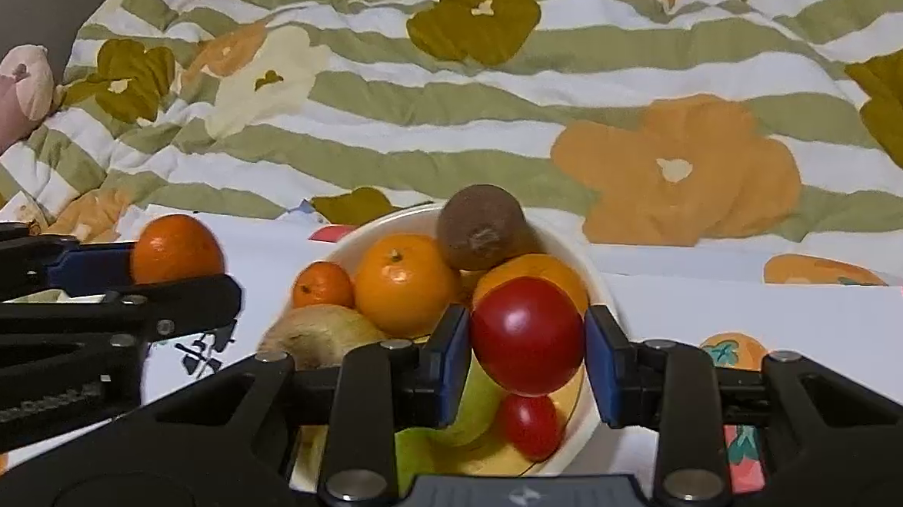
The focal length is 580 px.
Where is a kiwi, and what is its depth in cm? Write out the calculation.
Location: (481, 226)
Edges: (437, 243), (523, 212)
Span in pixels = sqrt((523 - 437)^2 + (243 - 212)^2) = 91 px
Real span: about 4.8 cm
Distance = focal length * real span / span in pixels = 580 * 4.8 / 91 = 30.6 cm
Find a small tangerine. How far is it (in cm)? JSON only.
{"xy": [322, 285], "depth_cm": 30.1}
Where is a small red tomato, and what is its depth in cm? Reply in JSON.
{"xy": [531, 425], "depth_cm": 24.7}
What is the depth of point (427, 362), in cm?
10.5
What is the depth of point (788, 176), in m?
0.573
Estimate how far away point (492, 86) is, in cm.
80.1
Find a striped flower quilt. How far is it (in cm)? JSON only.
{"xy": [514, 80], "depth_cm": 80.5}
